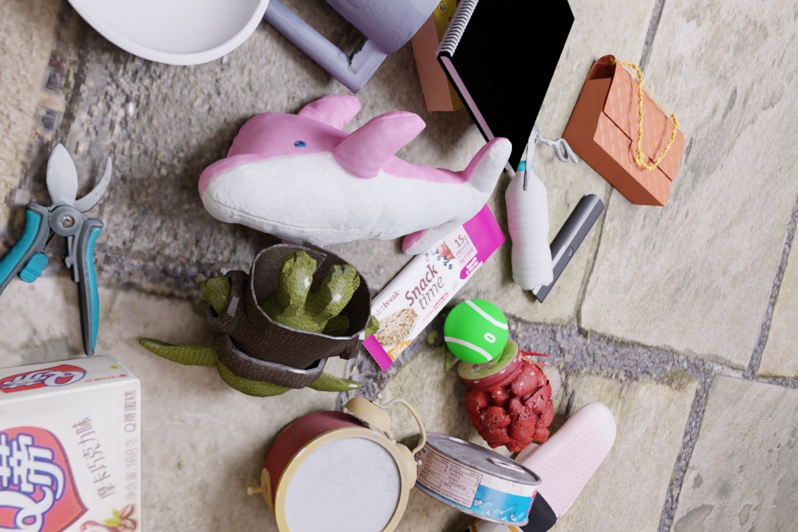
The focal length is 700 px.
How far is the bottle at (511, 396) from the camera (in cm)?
75.0
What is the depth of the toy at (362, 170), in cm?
56.9
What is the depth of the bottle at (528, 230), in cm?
74.5
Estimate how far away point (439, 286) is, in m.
0.685
